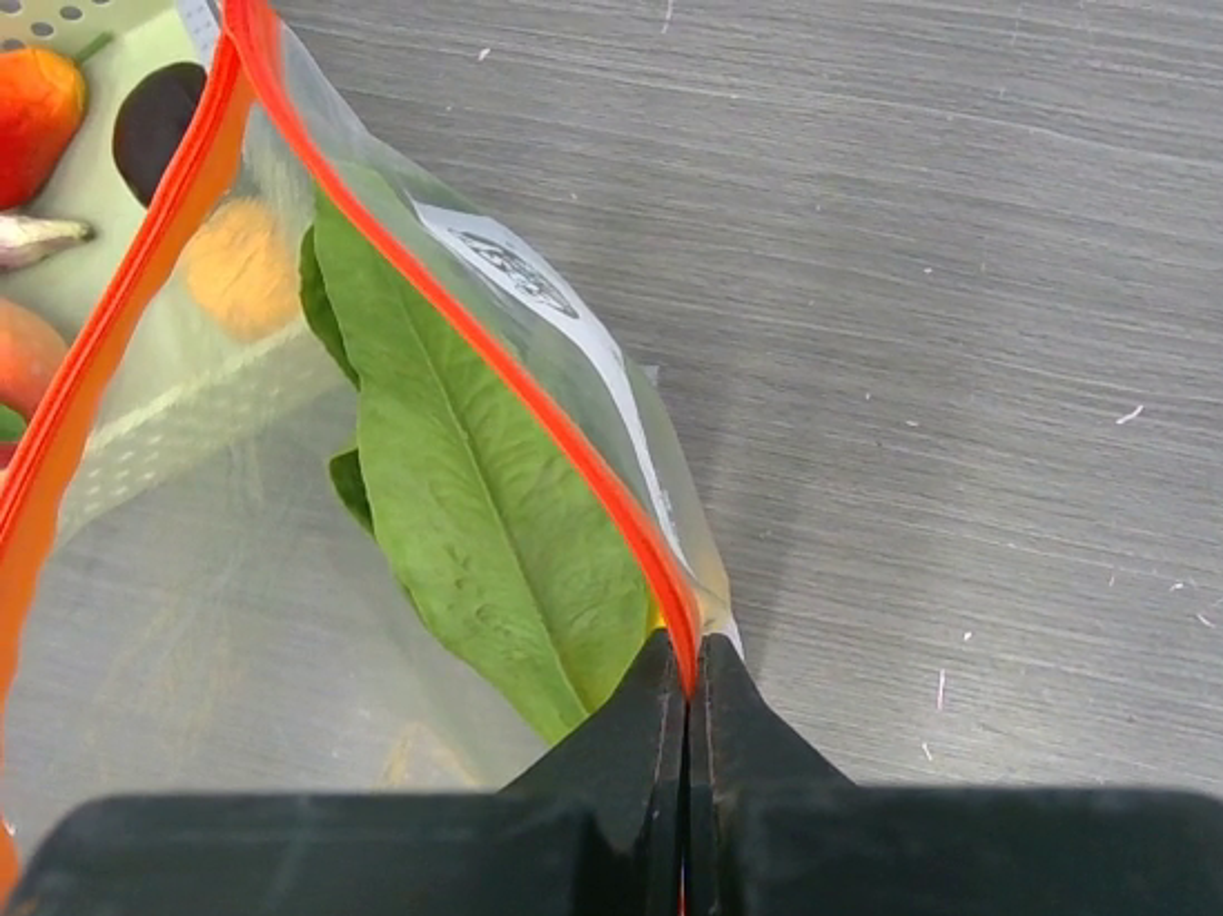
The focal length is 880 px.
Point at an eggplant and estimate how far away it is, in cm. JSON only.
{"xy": [157, 112], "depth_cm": 33.9}
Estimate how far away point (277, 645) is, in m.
0.39
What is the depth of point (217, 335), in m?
0.38
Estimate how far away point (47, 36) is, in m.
0.38
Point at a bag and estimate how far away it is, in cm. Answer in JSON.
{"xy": [170, 502], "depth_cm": 39.5}
